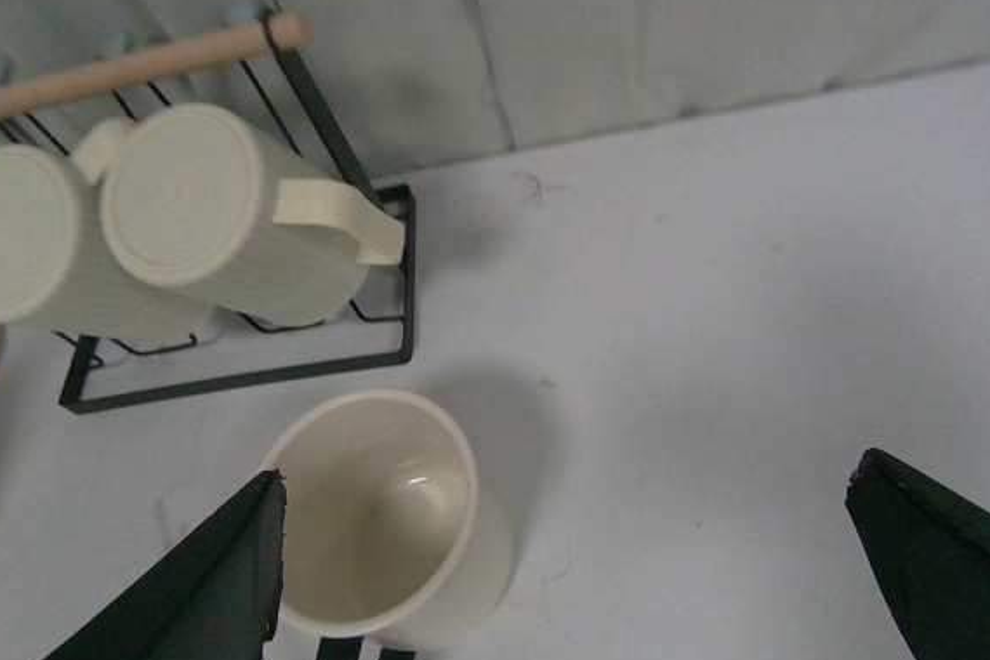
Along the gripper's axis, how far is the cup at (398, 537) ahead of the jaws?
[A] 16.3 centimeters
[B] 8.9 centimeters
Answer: [A]
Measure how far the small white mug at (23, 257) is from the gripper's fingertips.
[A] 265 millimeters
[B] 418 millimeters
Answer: [A]
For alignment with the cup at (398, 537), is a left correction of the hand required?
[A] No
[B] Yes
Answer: [B]
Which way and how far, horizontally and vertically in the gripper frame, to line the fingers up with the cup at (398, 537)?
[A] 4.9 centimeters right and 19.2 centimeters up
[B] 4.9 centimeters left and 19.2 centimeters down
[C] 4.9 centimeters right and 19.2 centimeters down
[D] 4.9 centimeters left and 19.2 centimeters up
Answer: [B]
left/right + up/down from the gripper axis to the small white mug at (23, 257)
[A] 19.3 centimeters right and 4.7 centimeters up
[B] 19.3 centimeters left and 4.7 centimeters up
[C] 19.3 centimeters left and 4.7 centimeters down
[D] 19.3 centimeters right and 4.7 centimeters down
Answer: [C]
